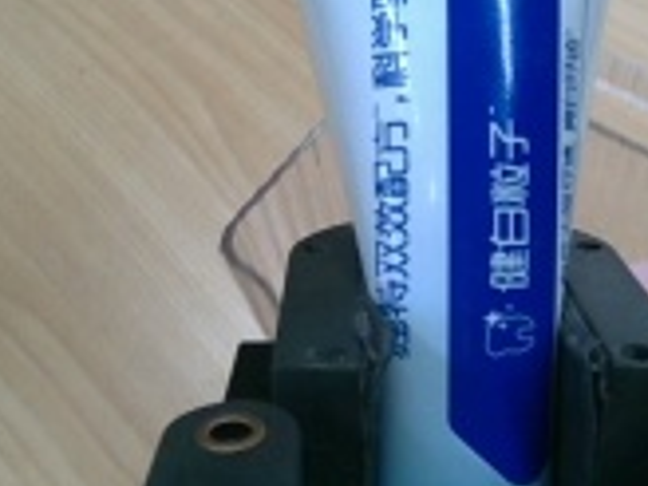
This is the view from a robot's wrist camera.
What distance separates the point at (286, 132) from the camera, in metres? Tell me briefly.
The camera depth at the point at (286, 132) is 0.351 m.
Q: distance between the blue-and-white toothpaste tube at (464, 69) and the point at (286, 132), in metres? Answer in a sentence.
Going straight from the blue-and-white toothpaste tube at (464, 69) to the point at (286, 132) covers 0.279 m.
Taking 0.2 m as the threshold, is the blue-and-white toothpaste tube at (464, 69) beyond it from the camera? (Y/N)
N.
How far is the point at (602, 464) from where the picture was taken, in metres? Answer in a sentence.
Looking through the camera, the point at (602, 464) is about 0.075 m away.
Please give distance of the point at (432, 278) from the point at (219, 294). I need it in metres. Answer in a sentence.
Measured in 3D, the distance from the point at (432, 278) to the point at (219, 294) is 0.235 m.
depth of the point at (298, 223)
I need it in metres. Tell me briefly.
The point at (298, 223) is at a depth of 0.205 m.
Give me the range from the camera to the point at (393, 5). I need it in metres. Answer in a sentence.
The point at (393, 5) has a depth from the camera of 0.076 m.
